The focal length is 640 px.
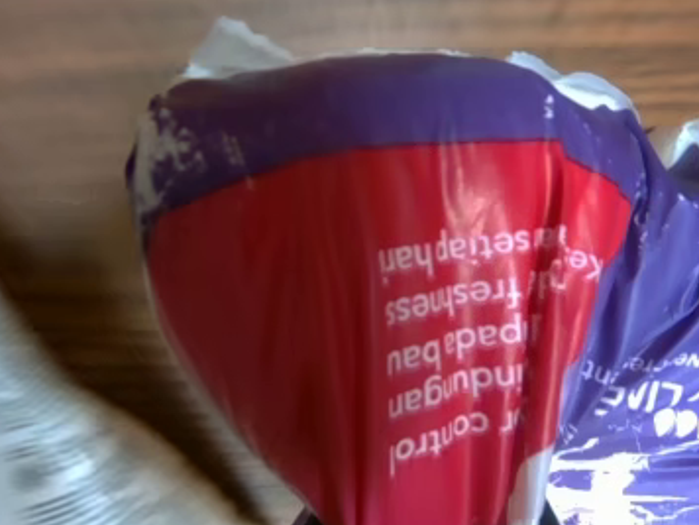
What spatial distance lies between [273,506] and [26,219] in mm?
121

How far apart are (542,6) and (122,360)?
0.182m

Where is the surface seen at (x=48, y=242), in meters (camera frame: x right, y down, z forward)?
(-0.089, -0.006, 0.198)

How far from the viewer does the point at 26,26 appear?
189 mm

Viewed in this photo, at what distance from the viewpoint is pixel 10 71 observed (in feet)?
0.624

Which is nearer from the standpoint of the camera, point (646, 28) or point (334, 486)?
point (334, 486)

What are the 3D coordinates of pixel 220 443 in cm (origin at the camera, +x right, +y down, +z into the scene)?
(-4.2, 6.0, 21.6)

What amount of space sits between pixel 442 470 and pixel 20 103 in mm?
180

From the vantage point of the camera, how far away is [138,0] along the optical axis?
0.194 m

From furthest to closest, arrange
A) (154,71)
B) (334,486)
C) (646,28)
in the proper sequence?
(646,28) → (154,71) → (334,486)

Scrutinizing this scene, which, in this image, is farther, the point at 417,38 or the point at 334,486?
the point at 417,38

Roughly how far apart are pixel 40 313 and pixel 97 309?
0.052 feet

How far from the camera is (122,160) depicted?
0.199m

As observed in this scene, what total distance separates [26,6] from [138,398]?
119mm

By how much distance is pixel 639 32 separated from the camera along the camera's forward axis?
0.225 meters

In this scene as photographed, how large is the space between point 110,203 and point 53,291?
1.24 inches

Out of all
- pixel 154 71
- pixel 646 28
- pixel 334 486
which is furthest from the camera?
pixel 646 28

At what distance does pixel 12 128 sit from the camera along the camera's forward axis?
0.192m

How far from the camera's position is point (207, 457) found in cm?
21.5

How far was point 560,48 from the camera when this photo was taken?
0.220m

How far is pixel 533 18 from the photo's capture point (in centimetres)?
21.6

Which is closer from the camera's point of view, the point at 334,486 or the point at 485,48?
the point at 334,486

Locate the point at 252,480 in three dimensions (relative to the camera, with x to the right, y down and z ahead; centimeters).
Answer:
(-3.3, 7.4, 21.9)
